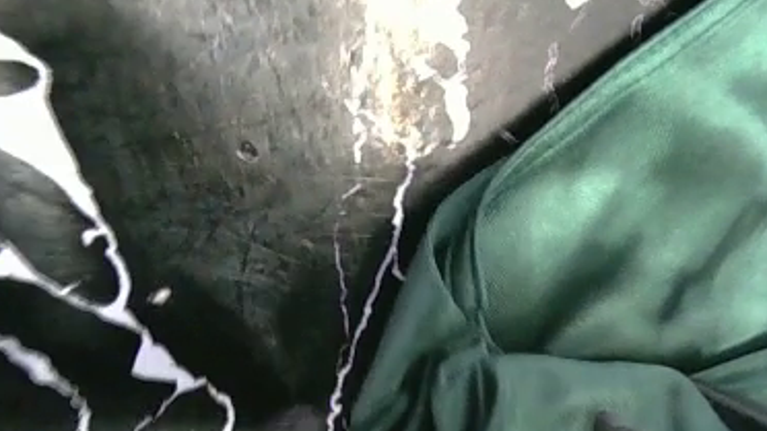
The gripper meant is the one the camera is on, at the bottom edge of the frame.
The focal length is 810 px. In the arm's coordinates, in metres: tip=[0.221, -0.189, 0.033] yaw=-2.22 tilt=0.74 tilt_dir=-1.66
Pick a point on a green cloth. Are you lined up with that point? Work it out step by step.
Green cloth: pixel (716, 221)
Where the gripper would land, going straight down: (426, 399)
Offset right in the picture ~ 0.093 m
Offset up in the picture ~ 0.014 m
Picture right, in the arm's axes = (cos(yaw), sin(yaw)) = (cos(-2.22), sin(-2.22)) = (-0.605, -0.797)
Picture up, in the arm's axes = (-sin(yaw), cos(yaw)) = (0.797, -0.605)
Move = offset right * picture right + offset up * picture up = 0.093 * (-0.605, -0.797) + 0.014 * (0.797, -0.605) = (-0.045, -0.083) m
Target = tip + move = (0.221, -0.189) + (-0.045, -0.083) = (0.176, -0.272) m
Length of the move = sqrt((-0.045)**2 + (-0.083)**2) = 0.094 m
Lined up (within 0.02 m)? 0.094 >= 0.02, so no
